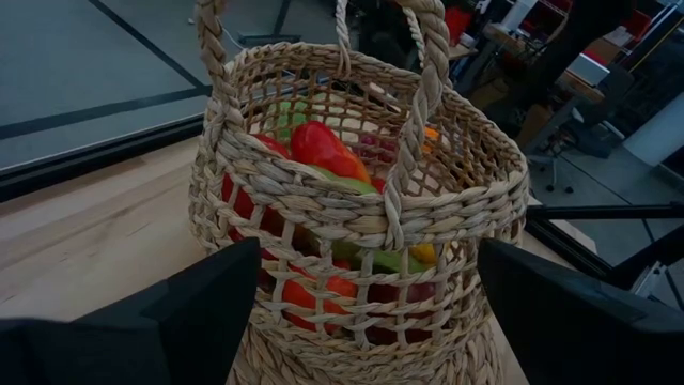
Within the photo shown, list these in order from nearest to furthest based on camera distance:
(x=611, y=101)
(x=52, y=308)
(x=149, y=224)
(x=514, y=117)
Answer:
(x=52, y=308), (x=149, y=224), (x=514, y=117), (x=611, y=101)

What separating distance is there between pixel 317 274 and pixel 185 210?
263mm

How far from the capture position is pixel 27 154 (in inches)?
50.64

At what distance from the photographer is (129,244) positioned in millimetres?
342

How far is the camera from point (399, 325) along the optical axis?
215mm

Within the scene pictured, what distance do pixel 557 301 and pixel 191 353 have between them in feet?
0.251

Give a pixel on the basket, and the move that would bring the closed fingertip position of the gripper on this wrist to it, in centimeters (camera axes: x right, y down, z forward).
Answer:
[363, 203], offset (0.0, -1.5, 7.2)

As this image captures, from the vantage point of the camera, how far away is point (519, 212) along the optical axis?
239 mm

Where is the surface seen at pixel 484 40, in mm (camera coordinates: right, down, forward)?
(1016, -1123, 2484)

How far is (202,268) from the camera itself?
81 mm

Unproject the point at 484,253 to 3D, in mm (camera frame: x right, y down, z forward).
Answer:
(42, 18, 104)

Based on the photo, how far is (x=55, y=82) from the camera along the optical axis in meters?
1.610

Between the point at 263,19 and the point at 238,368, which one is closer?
the point at 238,368

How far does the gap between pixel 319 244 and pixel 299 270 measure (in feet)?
0.067

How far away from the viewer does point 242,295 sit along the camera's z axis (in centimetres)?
9.1

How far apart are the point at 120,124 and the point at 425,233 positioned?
5.980ft

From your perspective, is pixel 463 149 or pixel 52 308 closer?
pixel 52 308

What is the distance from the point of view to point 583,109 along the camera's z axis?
138.48 inches
